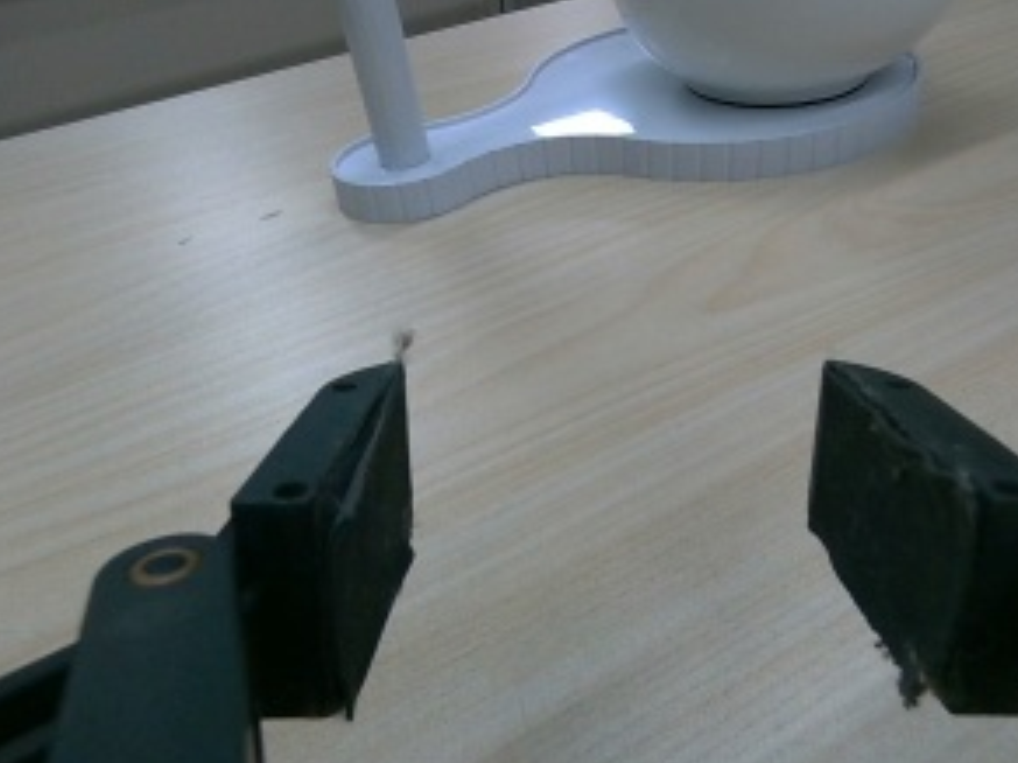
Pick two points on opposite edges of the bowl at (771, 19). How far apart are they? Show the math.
Real size ≈ 10.6 cm
Opposite edges: (627, 22), (932, 22)
Apparent size = 932 − 627 = 305 px
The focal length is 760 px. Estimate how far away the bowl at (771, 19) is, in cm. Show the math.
Distance = focal length × real size / apparent size = 760 × 10.6 / 305 = 26.4 cm
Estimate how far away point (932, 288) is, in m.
0.222
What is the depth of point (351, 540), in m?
0.076
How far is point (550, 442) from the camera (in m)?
0.184
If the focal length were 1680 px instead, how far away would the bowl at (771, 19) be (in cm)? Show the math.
Distance = focal length × real size / apparent size = 1680 × 10.6 / 305 = 58.4 cm
